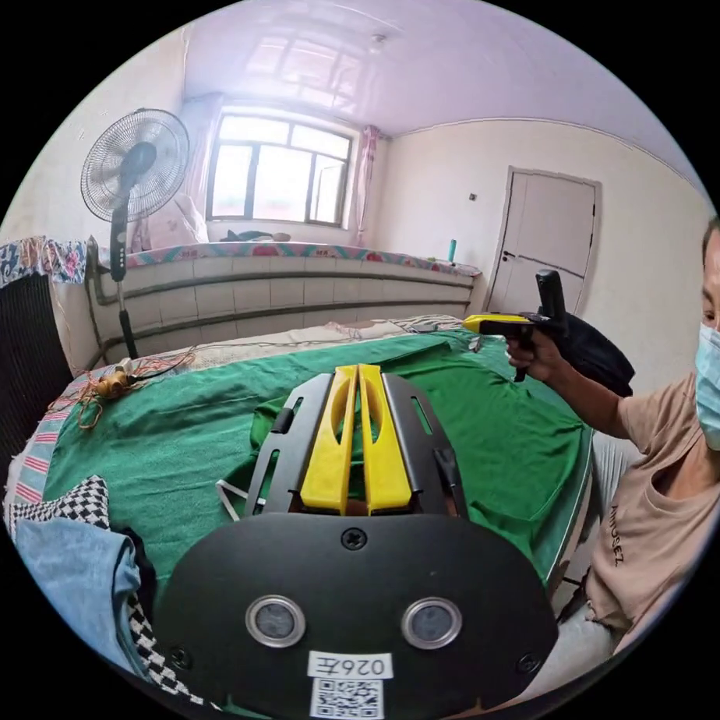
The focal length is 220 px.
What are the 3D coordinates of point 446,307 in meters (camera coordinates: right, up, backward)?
(1.087, 0.673, -2.611)

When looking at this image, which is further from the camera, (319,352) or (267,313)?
(267,313)

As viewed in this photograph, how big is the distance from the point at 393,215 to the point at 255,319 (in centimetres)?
337.2

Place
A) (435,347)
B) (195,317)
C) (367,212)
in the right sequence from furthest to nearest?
(367,212), (195,317), (435,347)

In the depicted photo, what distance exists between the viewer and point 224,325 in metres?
1.274

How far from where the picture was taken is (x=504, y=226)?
213.9cm

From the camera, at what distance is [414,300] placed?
222.2 centimetres

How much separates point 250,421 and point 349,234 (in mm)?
4011

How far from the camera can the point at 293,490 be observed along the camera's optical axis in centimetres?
6.1

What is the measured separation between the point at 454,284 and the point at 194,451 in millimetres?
2867

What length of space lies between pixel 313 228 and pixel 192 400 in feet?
12.068

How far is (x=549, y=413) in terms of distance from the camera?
1.770 ft

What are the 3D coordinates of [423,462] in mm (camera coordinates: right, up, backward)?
(22, -36, -70)

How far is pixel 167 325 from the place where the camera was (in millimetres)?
1044

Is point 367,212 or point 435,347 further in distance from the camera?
point 367,212

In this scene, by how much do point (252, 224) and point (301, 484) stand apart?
3.770 m

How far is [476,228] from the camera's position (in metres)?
2.462

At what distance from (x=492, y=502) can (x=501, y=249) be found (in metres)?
3.050

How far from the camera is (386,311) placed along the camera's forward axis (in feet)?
6.791

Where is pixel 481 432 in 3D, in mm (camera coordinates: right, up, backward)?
(303, -178, -475)

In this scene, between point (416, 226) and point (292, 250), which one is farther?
point (416, 226)

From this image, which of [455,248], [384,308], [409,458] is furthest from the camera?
[455,248]

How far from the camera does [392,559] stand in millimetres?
39
